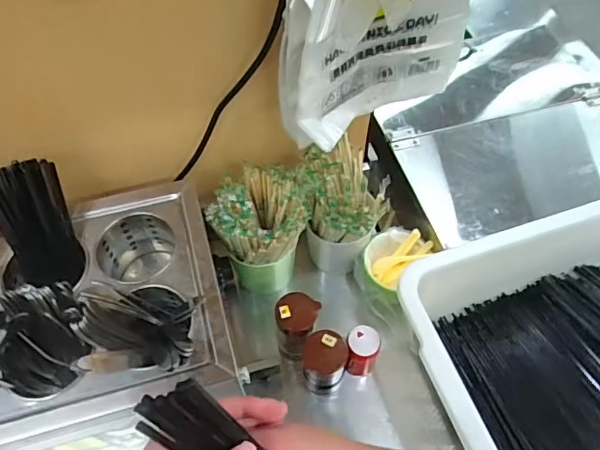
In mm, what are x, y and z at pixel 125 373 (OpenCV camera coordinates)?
(-189, 161, 546)

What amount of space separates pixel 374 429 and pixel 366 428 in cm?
1.3

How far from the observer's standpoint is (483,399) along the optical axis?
69.3 cm

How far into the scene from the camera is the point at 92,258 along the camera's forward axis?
63.7 cm

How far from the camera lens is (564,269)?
2.713ft

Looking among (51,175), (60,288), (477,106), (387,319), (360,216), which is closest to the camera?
(60,288)

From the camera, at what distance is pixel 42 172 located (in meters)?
0.603

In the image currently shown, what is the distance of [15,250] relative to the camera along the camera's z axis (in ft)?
2.105

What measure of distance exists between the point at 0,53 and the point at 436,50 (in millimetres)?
526

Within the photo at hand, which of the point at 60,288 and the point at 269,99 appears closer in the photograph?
the point at 60,288

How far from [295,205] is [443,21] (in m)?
0.296

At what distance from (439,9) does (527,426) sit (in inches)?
22.00

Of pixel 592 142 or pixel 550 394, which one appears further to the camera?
pixel 592 142

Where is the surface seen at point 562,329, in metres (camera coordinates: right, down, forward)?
(0.401, 0.161, 0.774)

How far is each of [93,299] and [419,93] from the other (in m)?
0.509

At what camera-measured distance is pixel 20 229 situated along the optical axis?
0.636 m

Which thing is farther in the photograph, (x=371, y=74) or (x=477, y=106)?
(x=477, y=106)

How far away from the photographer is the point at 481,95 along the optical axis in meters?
0.935

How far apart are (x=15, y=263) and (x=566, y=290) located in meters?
0.807

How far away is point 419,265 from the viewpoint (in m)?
0.683

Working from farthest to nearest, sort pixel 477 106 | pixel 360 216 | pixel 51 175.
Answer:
pixel 477 106, pixel 360 216, pixel 51 175

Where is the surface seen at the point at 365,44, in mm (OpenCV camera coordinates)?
(83, -228, 639)

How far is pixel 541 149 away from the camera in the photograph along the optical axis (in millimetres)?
1046
